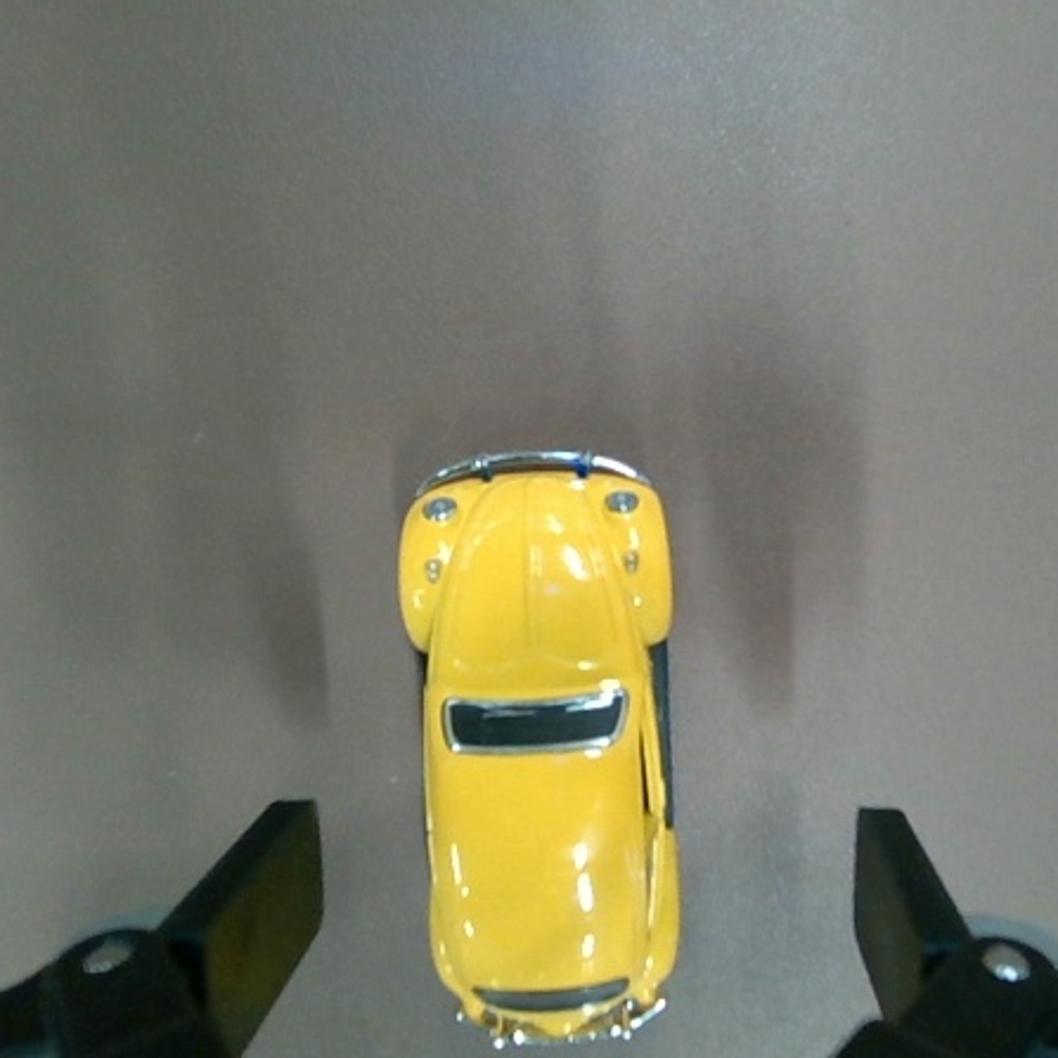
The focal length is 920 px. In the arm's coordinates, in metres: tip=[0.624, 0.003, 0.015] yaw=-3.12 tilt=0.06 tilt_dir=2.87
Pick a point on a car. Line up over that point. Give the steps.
Car: at (540, 753)
Spot straight below the gripper: (596, 827)
Error right in the image ≈ -0.009 m
Error up in the image ≈ 0.022 m
Image right, in the arm's axes = (cos(yaw), sin(yaw)) = (cos(-3.12), sin(-3.12)) = (-1.000, -0.022)
Image up, in the arm's axes = (-sin(yaw), cos(yaw)) = (0.022, -1.000)
Move = error right × image right + error up × image up = -0.009 × (-1.000, -0.022) + 0.022 × (0.022, -1.000) = (0.009, -0.022) m
Target = tip + move = (0.624, 0.003) + (0.009, -0.022) = (0.633, -0.019) m
Length of the move = √(0.009² + (-0.022)²) = 0.024 m
Lined up already (within 0.02 m)? 0.024 ≥ 0.02, so no
